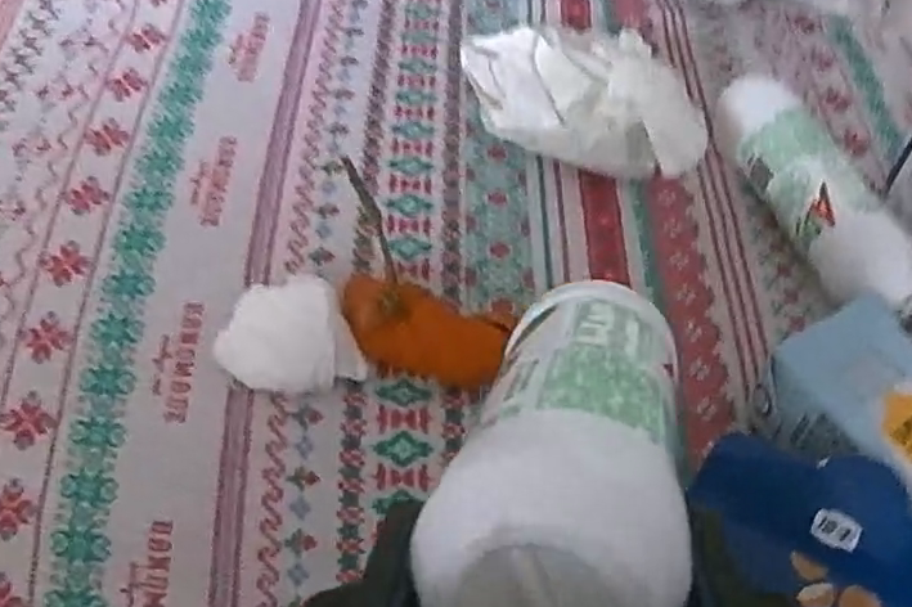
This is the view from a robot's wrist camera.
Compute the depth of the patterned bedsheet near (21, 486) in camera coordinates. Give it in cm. 17.5 centimeters.
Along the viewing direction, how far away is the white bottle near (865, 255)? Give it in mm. 231 millimeters.
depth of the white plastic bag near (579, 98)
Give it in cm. 24.0 centimeters.
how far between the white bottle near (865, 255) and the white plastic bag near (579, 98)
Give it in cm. 10.2 centimeters.
